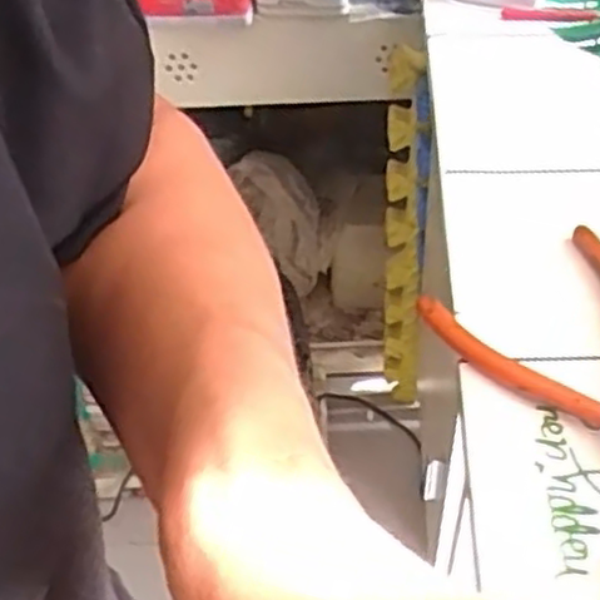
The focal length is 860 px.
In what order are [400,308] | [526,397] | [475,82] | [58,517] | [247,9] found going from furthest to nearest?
1. [400,308]
2. [247,9]
3. [475,82]
4. [526,397]
5. [58,517]

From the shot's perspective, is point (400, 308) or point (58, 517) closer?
point (58, 517)

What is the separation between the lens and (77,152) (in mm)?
234

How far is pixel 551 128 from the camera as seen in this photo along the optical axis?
453 millimetres

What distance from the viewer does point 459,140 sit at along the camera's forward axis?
46.1cm

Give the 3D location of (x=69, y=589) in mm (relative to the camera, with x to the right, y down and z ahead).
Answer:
(-58, 73, 221)

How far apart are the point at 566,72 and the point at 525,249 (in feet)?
0.431

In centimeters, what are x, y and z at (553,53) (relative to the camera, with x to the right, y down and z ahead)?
(15.1, -14.7, 50.4)

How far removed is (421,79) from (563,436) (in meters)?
0.472

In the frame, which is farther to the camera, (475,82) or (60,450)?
(475,82)

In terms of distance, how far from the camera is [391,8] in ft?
2.513

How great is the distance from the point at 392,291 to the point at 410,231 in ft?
0.388

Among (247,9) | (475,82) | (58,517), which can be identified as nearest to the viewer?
(58,517)

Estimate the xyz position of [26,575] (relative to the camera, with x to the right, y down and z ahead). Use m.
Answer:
(-0.066, 0.067, 0.213)

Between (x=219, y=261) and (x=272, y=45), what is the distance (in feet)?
1.890

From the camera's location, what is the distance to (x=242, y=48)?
0.791 meters

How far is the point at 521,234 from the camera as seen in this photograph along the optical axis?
0.426 metres

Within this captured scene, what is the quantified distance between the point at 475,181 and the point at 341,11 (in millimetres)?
377

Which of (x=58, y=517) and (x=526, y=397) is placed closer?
(x=58, y=517)

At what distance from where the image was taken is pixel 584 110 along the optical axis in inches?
18.21

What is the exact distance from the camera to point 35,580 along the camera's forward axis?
0.705 ft

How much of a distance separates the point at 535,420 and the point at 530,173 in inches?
5.80

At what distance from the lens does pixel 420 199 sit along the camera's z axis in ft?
2.839
